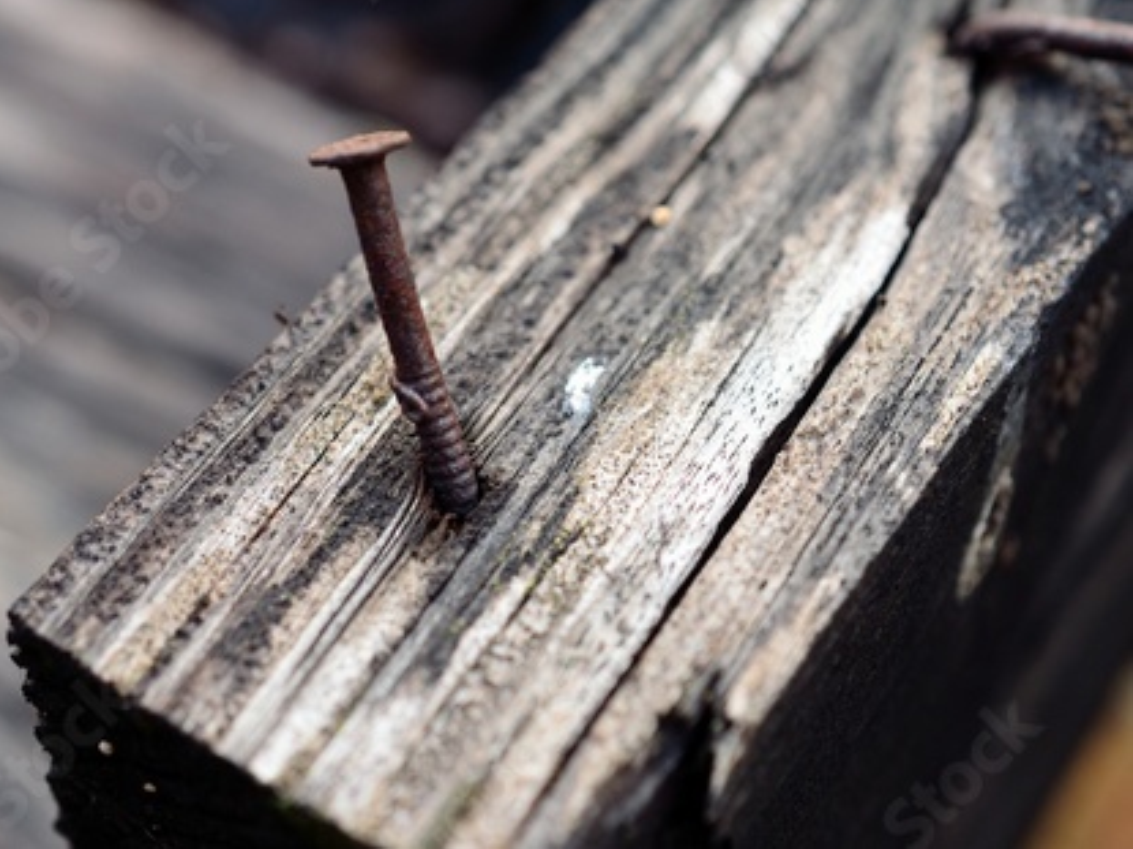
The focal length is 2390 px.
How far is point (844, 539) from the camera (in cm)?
21.2
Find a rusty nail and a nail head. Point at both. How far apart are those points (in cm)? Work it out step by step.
Rusty nail: at (402, 315), depth ≈ 20.9 cm
Nail head: at (359, 148), depth ≈ 20.2 cm
Offset in the image plane ≈ 1.4 cm
Depth offset = 20.9 - 20.2 = 0.7 cm
Distance = sqrt(offset in the image plane^2 + depth offset^2) = sqrt(1.4^2 + 0.7^2) = 1.6 cm
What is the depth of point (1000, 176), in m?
0.25
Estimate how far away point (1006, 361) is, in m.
0.23
